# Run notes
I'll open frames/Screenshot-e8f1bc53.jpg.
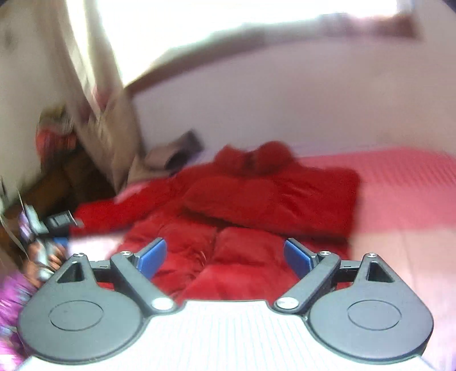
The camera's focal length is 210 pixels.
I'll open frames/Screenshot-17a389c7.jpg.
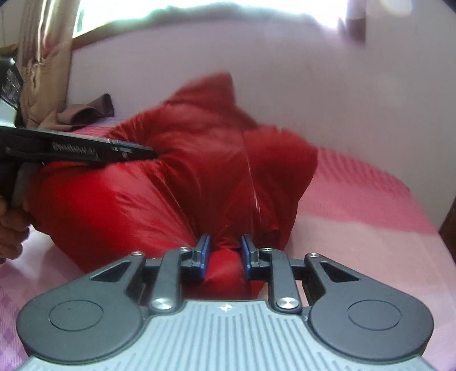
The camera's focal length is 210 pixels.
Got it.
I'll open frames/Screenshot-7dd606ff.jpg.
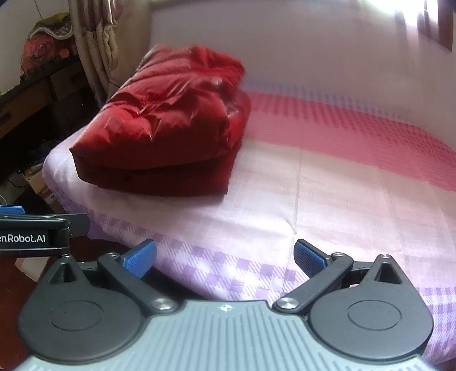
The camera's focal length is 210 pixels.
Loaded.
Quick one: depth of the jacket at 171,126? 9.2 inches
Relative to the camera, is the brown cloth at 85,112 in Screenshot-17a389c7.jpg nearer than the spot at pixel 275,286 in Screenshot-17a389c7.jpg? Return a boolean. False
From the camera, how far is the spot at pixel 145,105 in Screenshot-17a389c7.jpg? 24.2 inches
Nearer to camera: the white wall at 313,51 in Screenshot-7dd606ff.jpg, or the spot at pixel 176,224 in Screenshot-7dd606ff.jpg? The spot at pixel 176,224 in Screenshot-7dd606ff.jpg
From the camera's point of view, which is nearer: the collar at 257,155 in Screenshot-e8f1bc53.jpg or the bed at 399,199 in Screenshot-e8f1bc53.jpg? The bed
